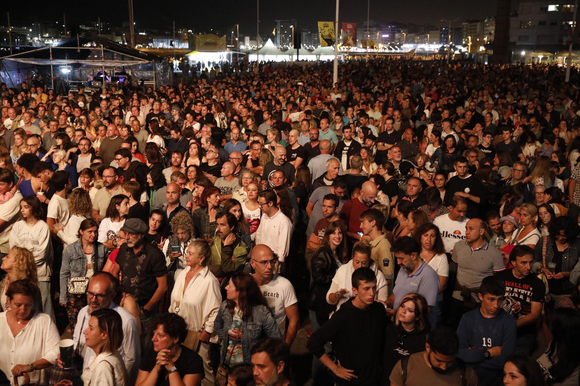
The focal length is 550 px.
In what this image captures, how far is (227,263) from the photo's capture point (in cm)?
553

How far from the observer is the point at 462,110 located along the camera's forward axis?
50.1ft

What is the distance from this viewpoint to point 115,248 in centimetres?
604

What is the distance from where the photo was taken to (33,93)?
67.6 ft

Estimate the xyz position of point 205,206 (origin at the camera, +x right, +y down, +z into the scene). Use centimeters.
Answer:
(-105, 17, 684)

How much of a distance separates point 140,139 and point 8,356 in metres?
7.64

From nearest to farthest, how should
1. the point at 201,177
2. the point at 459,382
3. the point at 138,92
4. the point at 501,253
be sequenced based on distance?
the point at 459,382 → the point at 501,253 → the point at 201,177 → the point at 138,92

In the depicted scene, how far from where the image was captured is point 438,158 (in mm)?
9758

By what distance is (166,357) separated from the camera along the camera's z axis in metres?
3.83

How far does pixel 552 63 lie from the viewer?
62594 mm

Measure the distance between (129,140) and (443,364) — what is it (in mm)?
7358

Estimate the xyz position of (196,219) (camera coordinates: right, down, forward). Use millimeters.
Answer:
(-1144, 326, 6734)

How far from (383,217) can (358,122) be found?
24.8 feet

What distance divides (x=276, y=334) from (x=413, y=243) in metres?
1.47

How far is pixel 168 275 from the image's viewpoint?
5691mm

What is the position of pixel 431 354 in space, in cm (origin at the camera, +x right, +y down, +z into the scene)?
(96, 109, 371)

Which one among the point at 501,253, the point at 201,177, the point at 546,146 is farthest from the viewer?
the point at 546,146

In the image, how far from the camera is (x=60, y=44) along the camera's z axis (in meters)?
25.4

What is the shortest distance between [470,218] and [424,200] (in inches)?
28.1

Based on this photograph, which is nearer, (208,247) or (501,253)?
(208,247)

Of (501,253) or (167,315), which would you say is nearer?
(167,315)

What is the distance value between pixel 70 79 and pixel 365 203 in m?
23.7

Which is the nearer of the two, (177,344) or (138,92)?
(177,344)
